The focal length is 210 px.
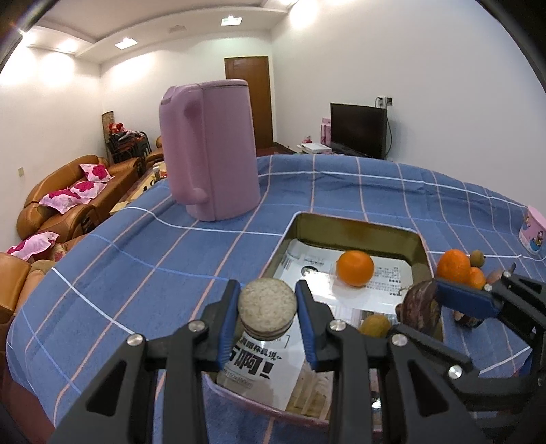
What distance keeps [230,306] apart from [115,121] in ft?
15.315

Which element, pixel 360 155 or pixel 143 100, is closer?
pixel 360 155

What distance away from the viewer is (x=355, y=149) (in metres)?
1.665

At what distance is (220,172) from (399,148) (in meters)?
1.612

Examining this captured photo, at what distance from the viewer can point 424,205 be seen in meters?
0.312

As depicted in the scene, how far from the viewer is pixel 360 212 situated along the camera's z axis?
320mm

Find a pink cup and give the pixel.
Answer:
(533, 232)

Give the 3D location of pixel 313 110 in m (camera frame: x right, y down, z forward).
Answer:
(0.631, -1.667, 2.445)

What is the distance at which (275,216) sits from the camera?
0.324 metres

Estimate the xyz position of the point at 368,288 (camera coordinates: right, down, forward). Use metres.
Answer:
(0.104, 0.057, 0.192)

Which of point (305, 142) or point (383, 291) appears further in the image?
point (305, 142)

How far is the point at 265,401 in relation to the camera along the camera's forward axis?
11.1 centimetres

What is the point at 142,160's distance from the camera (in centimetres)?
285.2

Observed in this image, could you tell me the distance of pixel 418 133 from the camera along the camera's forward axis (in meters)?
1.071

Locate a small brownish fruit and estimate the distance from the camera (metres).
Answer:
(374,324), 0.138 metres

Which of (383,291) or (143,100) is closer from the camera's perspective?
(383,291)

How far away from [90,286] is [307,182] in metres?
0.394

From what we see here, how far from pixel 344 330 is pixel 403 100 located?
68.81 inches

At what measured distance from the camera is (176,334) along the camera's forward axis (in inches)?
2.76
